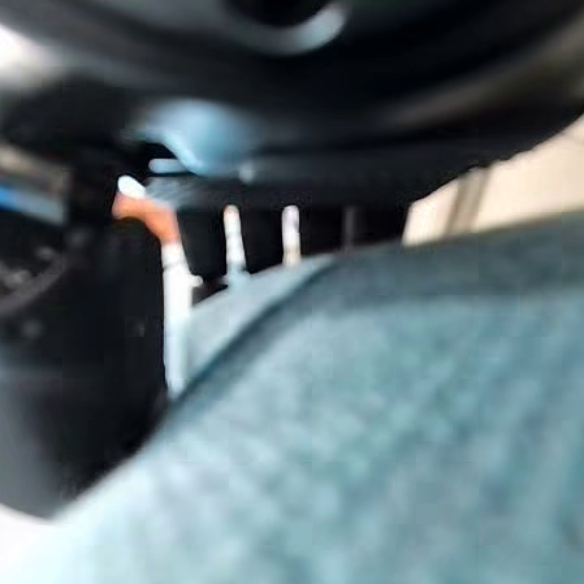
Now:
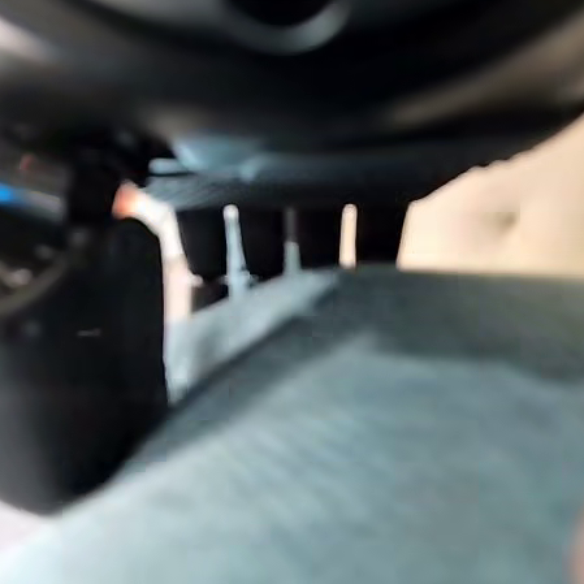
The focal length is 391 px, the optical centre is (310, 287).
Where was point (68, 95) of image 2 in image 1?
on the gripper
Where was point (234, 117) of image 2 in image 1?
on the gripper
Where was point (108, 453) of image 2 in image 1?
on the gripper
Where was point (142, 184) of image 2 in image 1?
on the gripper
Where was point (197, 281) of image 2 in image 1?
on the gripper
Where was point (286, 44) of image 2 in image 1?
on the gripper
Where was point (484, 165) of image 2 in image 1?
on the gripper
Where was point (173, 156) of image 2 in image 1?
on the gripper
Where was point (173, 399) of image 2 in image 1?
on the gripper
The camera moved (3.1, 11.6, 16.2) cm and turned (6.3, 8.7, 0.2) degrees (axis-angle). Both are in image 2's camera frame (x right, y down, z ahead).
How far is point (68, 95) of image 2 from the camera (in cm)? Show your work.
Same point in image 1: it moves with the camera, so can't triangulate
Depth by eye ~ 4.9 cm
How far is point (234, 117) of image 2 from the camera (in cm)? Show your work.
Same point in image 1: it moves with the camera, so can't triangulate
Depth by eye ~ 5.2 cm
